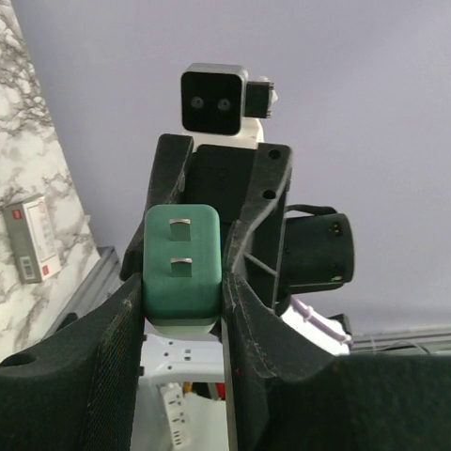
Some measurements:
Q: If a grasp were aimed at the exact centre of this view, on which side of the gripper would the box near (26, 220) be, right or left?
A: left
Q: If one were laid flat on top of the other, which could end up completely hidden from above, the green plug near (181, 262) or the box near (26, 220)?
A: the green plug
Q: If the ratio of the length of the green plug near (181, 262) to the length of the box near (26, 220) were reported as less than 1, would that be an error?
A: no
Q: If this photo were mirrored side-to-side, on which side of centre would the box near (26, 220) be: right or left?
A: right
